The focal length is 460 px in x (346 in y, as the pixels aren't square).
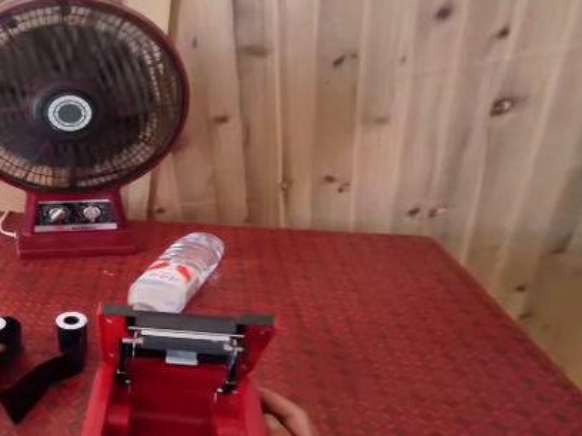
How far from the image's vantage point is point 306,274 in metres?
0.68

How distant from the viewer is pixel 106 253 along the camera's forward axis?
617 mm

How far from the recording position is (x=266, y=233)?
2.572 ft

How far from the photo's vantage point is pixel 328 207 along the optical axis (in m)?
0.98

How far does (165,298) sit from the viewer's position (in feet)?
1.61

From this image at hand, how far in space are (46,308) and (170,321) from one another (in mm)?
264

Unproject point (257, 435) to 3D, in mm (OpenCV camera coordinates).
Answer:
(-16, 189, 299)

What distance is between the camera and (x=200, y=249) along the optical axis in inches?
22.99

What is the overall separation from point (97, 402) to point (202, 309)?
26.0 cm

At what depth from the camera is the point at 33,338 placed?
423 mm

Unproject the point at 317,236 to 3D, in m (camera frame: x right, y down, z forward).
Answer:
(0.037, 0.040, 0.797)

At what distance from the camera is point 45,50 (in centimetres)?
58.3

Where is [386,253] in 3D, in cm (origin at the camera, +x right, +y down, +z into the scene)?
(12.7, 7.2, 78.3)

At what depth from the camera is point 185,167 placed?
0.86 m
